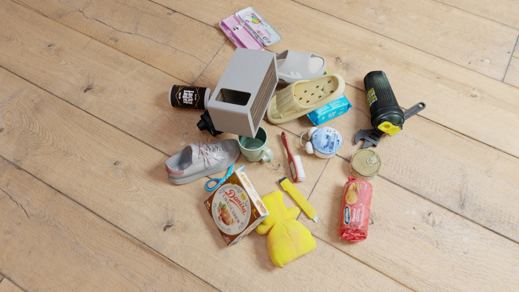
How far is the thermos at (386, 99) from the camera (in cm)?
113.1
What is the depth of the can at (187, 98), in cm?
118.6
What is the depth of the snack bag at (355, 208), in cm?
100.4
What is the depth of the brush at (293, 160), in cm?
110.4
